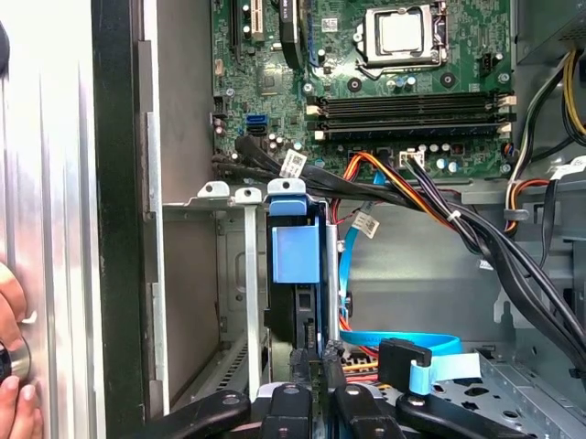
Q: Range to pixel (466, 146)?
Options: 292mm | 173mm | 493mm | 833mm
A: 292mm
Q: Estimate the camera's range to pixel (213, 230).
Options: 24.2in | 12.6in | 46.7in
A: 12.6in
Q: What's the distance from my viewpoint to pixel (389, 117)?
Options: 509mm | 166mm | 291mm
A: 291mm
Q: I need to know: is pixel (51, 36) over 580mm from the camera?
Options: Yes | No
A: No
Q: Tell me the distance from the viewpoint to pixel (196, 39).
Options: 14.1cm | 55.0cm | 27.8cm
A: 27.8cm
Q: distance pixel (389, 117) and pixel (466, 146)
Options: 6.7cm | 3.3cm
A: 6.7cm
